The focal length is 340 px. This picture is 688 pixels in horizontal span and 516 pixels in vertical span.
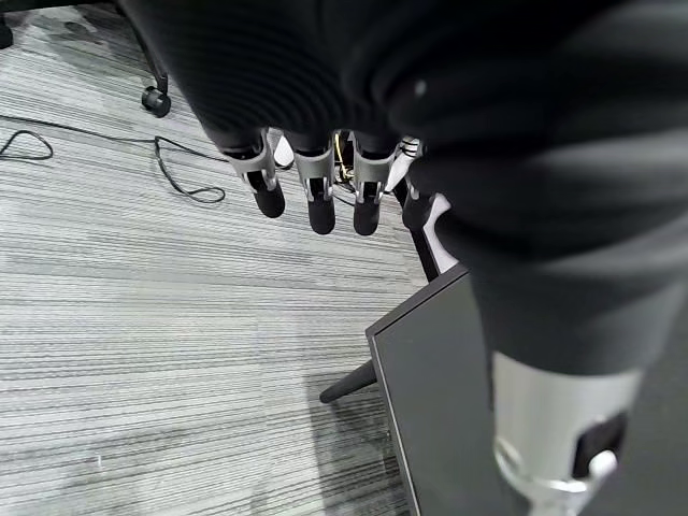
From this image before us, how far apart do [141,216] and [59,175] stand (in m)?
0.147

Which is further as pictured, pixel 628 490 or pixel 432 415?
pixel 432 415

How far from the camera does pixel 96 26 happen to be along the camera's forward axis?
0.803 meters

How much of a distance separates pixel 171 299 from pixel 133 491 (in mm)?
279

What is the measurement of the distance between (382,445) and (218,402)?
312mm

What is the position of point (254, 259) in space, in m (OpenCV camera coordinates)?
(-0.201, -0.038, 0.705)

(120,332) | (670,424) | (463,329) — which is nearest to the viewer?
(670,424)

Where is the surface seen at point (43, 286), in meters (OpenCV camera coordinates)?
(-0.452, 0.013, 0.499)

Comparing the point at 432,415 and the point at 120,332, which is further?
the point at 120,332

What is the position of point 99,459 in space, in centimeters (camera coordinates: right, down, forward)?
(-32.1, 23.3, 43.3)

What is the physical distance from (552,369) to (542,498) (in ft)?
0.139

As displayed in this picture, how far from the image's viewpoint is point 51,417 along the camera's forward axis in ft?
1.410

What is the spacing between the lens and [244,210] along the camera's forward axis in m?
0.757

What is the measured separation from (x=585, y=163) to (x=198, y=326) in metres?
0.611

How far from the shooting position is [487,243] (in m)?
0.062

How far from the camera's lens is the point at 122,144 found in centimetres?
69.5

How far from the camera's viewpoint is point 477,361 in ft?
1.075

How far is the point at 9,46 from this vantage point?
680mm

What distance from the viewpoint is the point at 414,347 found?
0.400 meters

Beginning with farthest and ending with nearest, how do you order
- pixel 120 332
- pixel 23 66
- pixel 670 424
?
pixel 23 66, pixel 120 332, pixel 670 424

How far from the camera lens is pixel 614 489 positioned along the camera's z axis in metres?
0.231

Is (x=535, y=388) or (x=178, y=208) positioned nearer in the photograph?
(x=535, y=388)

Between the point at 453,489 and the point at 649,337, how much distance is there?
34.4 centimetres
